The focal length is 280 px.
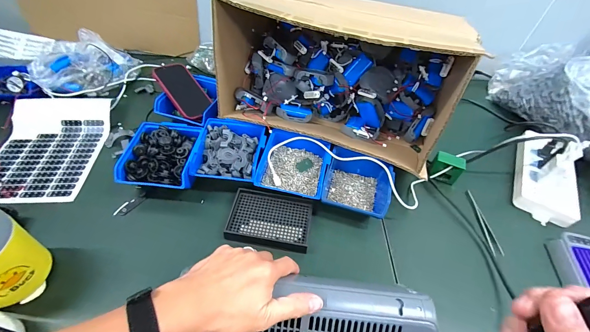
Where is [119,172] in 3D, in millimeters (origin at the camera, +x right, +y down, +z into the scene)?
(-294, 10, 467)

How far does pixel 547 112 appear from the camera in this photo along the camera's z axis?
66.4cm

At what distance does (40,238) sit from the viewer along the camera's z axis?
0.45 metres

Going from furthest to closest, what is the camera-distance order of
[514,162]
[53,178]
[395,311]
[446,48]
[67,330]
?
[514,162] → [53,178] → [446,48] → [395,311] → [67,330]

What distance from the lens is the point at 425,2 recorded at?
37.00 inches

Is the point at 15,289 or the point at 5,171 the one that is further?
the point at 5,171

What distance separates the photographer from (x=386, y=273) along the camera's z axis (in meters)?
0.45

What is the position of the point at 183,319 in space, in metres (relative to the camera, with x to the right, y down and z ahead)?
(-0.103, 0.141, 0.257)

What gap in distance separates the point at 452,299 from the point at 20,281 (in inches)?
25.03

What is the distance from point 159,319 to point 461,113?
0.80m

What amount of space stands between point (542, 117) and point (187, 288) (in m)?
0.84

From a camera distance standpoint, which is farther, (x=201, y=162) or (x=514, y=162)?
(x=514, y=162)

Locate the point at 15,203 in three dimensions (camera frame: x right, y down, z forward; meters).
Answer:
(-0.473, 0.064, 0.470)

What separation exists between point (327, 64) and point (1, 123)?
2.444 feet

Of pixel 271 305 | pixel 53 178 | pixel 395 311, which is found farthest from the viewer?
pixel 53 178

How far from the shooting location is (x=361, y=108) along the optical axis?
601 mm

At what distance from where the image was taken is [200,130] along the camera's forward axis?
0.54 m

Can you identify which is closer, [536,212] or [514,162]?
[536,212]

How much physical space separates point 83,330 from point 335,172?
0.43 meters

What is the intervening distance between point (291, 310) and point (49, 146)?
601 mm

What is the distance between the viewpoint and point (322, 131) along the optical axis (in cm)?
55.5

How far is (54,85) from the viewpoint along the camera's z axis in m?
0.64

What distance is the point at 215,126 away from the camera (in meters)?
0.55
